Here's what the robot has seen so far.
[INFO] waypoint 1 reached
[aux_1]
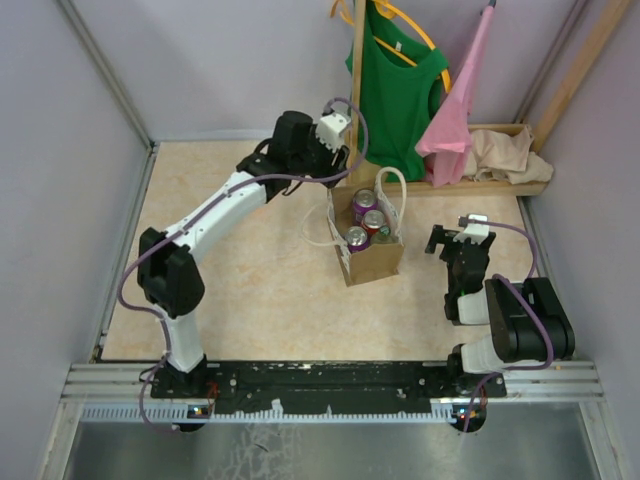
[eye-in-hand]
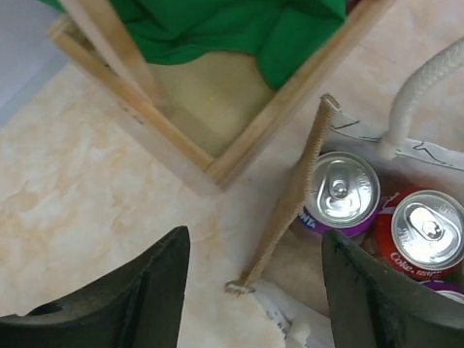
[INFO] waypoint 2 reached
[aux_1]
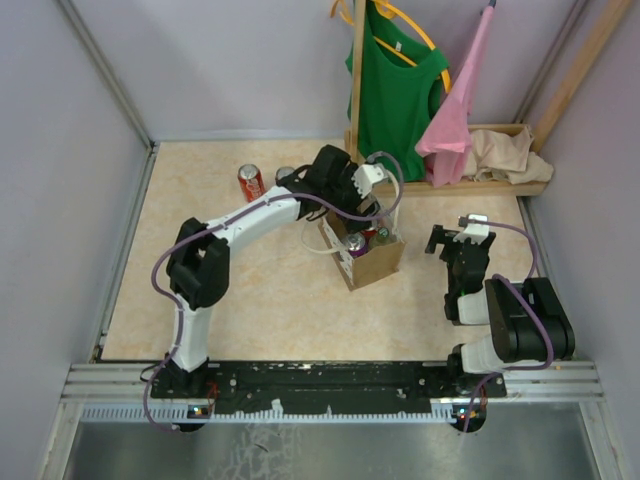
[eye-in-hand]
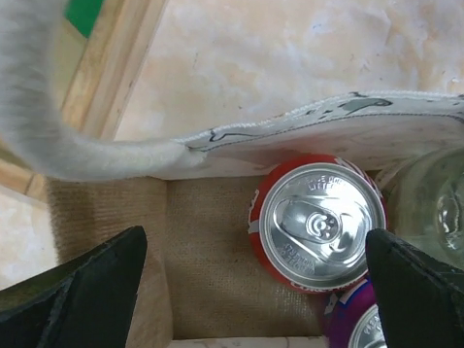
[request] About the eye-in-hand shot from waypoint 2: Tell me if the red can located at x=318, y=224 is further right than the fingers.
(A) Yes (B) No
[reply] A
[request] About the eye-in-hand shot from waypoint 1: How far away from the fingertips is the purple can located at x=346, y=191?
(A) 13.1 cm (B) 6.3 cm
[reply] A
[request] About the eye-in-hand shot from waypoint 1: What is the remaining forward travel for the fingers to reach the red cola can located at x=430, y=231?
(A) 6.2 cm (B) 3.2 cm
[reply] A
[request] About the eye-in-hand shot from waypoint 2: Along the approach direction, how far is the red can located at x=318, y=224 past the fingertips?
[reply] 1.2 cm
